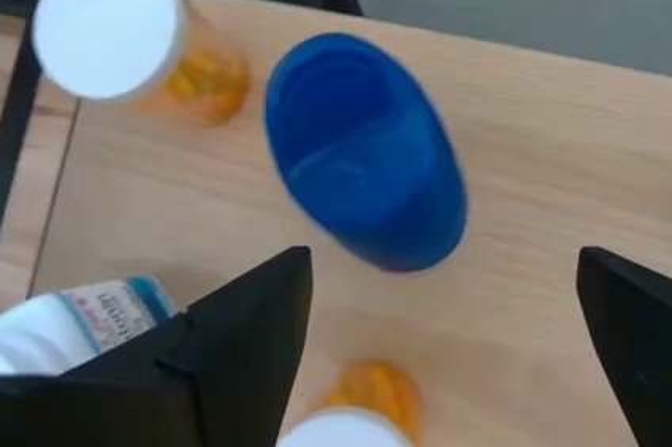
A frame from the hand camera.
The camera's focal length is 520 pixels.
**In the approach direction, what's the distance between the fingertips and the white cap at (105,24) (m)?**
Approximately 0.067m.

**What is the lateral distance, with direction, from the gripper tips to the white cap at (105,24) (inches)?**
Left: 4.0in.

